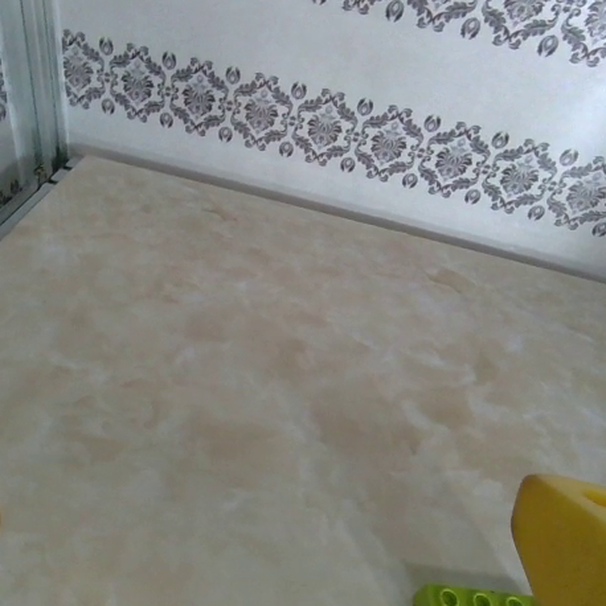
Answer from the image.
1. Which side of the fingers is the lime green lego on, and how far over in m?
Right: 0.086 metres
2. What is the depth gap between the gripper fingertips and the lime green lego, along the approach direction only in m?
About 0.085 metres
